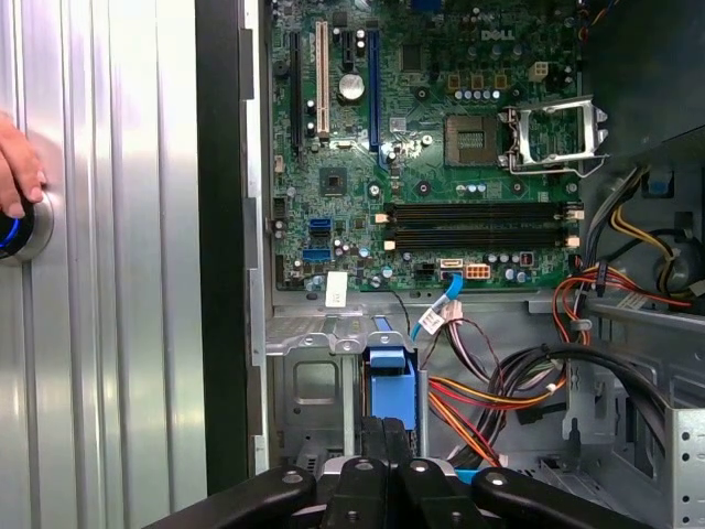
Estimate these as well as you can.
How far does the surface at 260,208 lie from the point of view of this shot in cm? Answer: ~19.7 cm.
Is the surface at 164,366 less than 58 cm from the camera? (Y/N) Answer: Y.
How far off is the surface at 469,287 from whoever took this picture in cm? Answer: ~34.8 cm.
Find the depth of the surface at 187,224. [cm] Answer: ~36.4 cm.
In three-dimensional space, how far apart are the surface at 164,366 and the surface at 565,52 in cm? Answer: ~41.5 cm.
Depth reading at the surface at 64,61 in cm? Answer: ~36.0 cm.
